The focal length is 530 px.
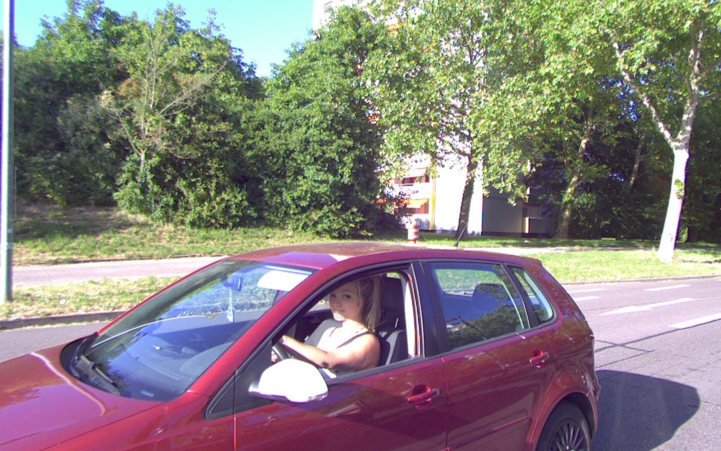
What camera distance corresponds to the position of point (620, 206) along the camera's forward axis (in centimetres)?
3875

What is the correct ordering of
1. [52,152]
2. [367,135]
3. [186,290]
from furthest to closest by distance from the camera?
[367,135] → [52,152] → [186,290]

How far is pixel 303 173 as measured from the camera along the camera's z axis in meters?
22.8

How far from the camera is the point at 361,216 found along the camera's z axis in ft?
74.5

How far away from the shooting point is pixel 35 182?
18.3 m

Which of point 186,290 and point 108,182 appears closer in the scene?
point 186,290

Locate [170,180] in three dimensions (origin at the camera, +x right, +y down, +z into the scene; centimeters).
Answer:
(-714, -164, 2010)

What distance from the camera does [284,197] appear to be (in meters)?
22.2

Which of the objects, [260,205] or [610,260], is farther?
[260,205]

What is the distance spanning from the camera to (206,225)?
20.0 m

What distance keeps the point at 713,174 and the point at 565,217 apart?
50.3 ft

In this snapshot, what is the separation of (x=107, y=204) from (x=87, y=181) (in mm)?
1058

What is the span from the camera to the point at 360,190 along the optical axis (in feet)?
78.0

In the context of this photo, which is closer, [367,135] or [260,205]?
[260,205]

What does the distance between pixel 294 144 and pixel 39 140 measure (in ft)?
30.1

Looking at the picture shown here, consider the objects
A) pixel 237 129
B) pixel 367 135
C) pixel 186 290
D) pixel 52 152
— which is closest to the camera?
pixel 186 290

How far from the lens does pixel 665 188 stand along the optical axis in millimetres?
45241

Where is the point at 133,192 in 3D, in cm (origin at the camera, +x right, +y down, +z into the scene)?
(-800, -112, 1884)

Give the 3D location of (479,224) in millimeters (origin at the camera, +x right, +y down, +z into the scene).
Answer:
(10094, -87, 44957)

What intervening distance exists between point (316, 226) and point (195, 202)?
188 inches

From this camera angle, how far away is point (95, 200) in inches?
766

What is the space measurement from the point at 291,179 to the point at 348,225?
3.00m

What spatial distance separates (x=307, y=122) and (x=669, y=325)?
17254 mm
